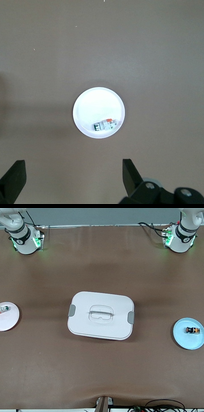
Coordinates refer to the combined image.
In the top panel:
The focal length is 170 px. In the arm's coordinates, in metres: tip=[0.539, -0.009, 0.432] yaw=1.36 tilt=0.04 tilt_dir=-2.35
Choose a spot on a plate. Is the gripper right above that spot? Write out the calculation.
Plate: at (94, 106)
Where the gripper would land: (84, 107)
Offset right in the picture ≈ 0.037 m
Offset up in the picture ≈ 0.004 m
Picture right, in the arm's axes = (cos(yaw), sin(yaw)) = (cos(1.36), sin(1.36)) = (0.209, 0.978)
Picture up, in the arm's axes = (-sin(yaw), cos(yaw)) = (-0.978, 0.209)
Move = offset right × picture right + offset up × picture up = 0.037 × (0.209, 0.978) + 0.004 × (-0.978, 0.209) = (0.004, 0.037) m
Goal = tip + move = (0.539, -0.009) + (0.004, 0.037) = (0.543, 0.028) m
Length of the move = √(0.004² + 0.037²) = 0.037 m
Lined up (within 0.02 m)? 0.037 ≥ 0.02, so no
